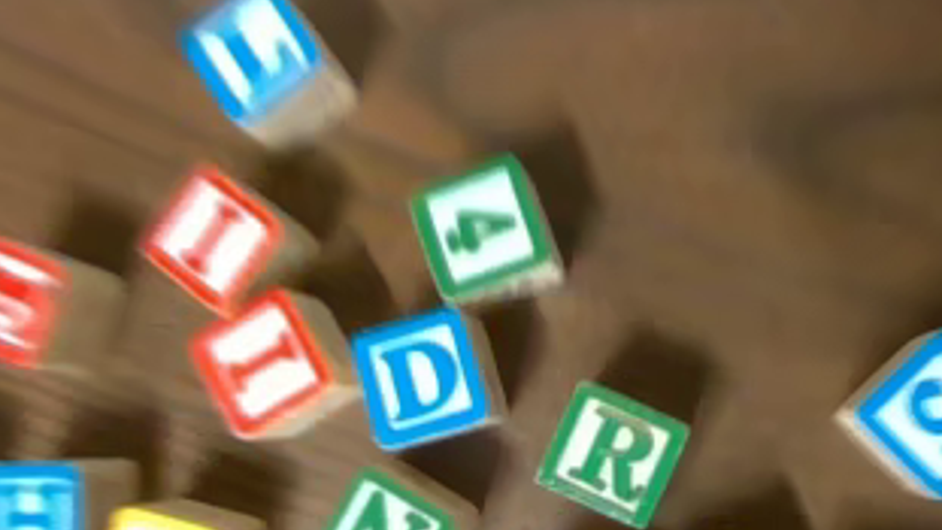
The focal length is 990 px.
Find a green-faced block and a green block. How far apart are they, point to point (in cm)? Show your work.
Green-faced block: at (398, 528), depth ≈ 25.0 cm
Green block: at (622, 440), depth ≈ 24.3 cm
Offset in the image plane ≈ 6.1 cm
Depth offset = 25.0 − 24.3 = 0.7 cm
Total distance = √(offset in the image plane² + depth offset²) = √(6.1² + 0.7²) = 6.1 cm
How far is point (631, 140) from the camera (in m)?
0.277
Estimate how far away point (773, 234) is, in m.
0.270
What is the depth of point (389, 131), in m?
0.287
